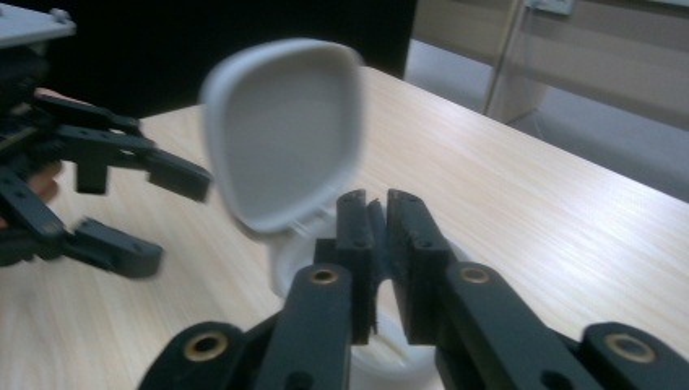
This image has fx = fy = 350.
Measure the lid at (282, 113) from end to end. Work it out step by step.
Real size ≈ 7.7 cm
Endpoints: (276, 42), (293, 223)
Apparent size = √((293 - 276)² + (223 - 42)²) = 182 px
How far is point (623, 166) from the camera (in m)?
1.678
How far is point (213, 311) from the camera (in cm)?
24.4
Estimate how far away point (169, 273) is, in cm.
26.7
